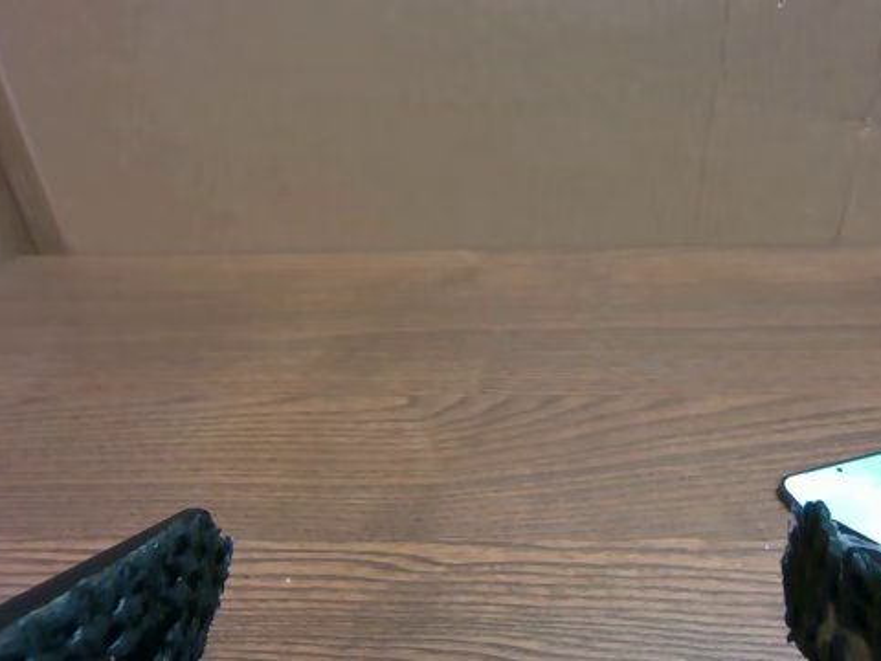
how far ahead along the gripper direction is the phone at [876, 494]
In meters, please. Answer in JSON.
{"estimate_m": 0.168}
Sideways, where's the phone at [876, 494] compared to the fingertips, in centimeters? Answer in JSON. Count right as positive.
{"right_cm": 18.9}
